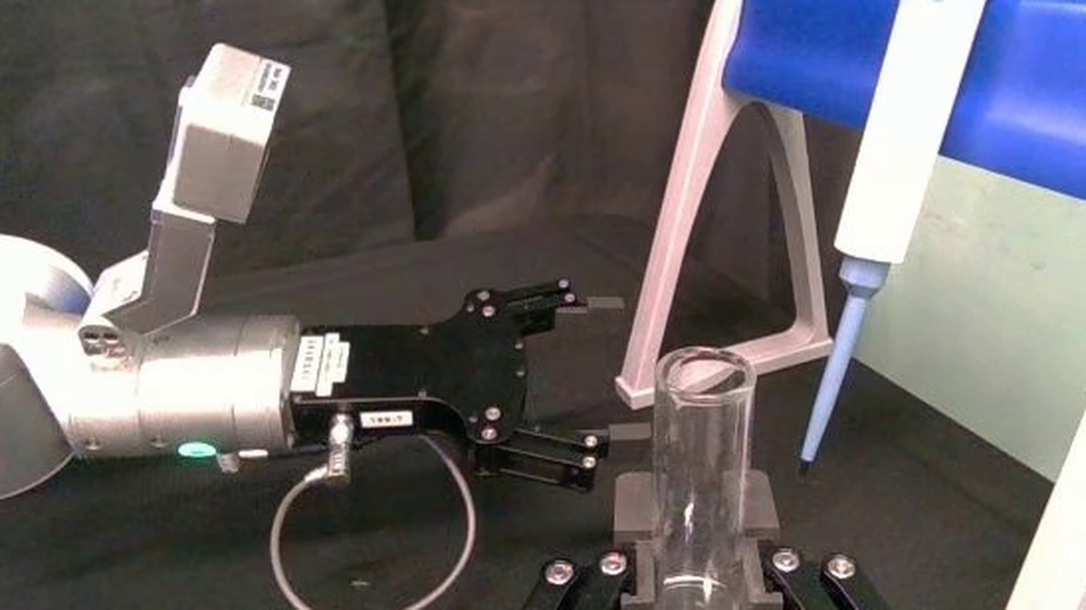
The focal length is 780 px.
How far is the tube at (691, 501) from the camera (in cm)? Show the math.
Actual size: about 1.6 cm
Endpoints: (655, 501), (743, 503)
Apparent size = sqrt((743 - 655)^2 + (503 - 501)^2) = 88 px
Depth = focal length * actual size / apparent size = 780 * 1.6 / 88 = 14.2 cm
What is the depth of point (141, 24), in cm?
60.7
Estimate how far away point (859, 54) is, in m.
0.358
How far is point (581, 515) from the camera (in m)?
0.413
